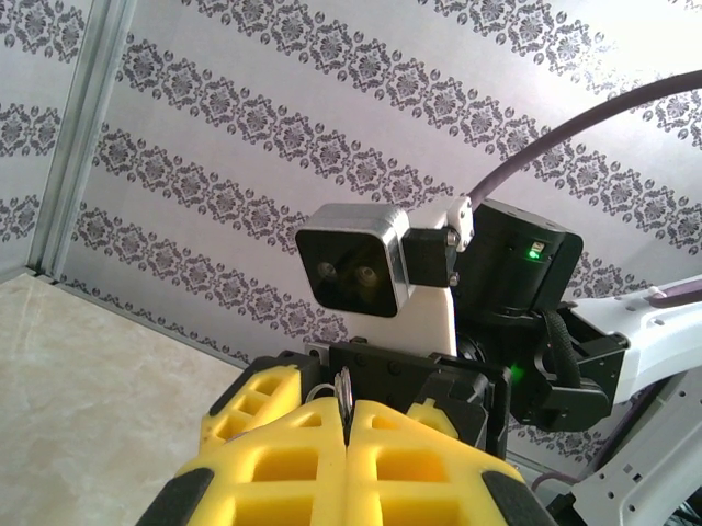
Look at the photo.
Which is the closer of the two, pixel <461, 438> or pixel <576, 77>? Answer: Pixel <461, 438>
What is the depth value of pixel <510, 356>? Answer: 26.6cm
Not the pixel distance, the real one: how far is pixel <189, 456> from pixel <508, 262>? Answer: 40.7cm
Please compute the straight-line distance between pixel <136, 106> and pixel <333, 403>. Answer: 68.5cm
